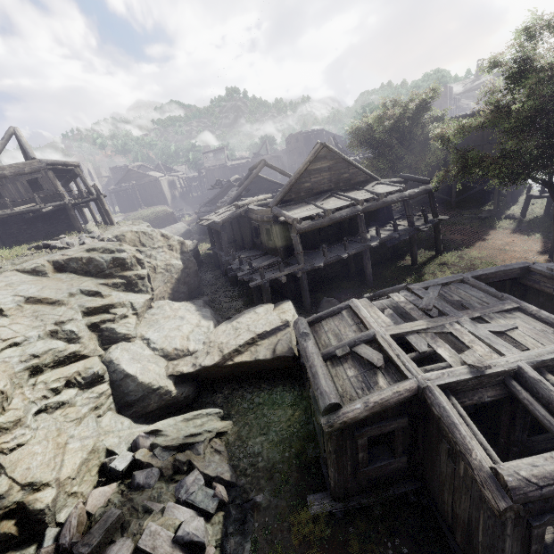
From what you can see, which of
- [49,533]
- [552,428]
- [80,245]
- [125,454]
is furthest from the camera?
[80,245]

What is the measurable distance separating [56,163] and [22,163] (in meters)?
1.99

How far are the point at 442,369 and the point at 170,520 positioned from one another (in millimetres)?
7757

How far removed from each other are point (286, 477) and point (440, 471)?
416cm

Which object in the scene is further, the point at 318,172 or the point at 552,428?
the point at 318,172

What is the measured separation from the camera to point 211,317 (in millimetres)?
15405

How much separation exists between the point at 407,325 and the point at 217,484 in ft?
23.3

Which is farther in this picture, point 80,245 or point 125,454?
point 80,245

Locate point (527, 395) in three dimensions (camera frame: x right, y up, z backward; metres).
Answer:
(5.39, -2.55, -6.10)

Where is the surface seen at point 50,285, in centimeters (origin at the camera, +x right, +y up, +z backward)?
(-899, -31, -1136)

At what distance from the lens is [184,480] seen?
7.94m

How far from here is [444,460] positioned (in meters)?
6.12

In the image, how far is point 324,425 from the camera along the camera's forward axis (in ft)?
21.7

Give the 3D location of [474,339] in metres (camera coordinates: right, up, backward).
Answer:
(5.31, -1.68, -7.66)

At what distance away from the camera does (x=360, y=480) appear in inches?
287

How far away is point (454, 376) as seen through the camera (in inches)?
259

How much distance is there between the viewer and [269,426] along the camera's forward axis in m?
10.0

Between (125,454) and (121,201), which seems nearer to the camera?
(125,454)

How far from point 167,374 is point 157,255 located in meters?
9.24

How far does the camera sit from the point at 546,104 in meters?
12.7

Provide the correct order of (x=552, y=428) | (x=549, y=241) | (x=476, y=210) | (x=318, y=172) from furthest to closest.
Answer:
(x=476, y=210)
(x=549, y=241)
(x=318, y=172)
(x=552, y=428)

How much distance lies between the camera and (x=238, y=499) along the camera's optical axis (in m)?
7.96

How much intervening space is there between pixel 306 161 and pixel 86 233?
14.4 meters
